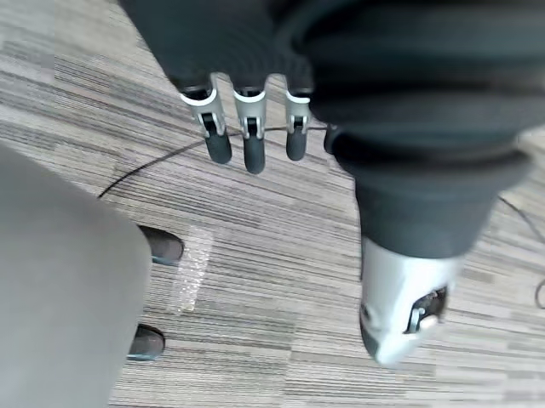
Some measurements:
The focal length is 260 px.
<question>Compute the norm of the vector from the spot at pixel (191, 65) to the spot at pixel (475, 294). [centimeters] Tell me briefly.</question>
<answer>~105.2 cm</answer>
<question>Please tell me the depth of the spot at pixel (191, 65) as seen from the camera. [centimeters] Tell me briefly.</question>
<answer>That's 7.8 cm.</answer>
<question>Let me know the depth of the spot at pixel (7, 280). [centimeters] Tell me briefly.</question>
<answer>Estimated at 11.2 cm.</answer>
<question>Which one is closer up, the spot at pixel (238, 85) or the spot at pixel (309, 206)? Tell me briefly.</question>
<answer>The spot at pixel (238, 85) sits closer.</answer>
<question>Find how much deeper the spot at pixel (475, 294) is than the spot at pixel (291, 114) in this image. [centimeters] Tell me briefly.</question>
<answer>Just about 69.7 cm.</answer>
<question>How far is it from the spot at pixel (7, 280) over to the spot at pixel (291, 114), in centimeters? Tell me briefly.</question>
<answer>Close to 15.4 cm.</answer>
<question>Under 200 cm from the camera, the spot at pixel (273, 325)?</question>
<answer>yes</answer>
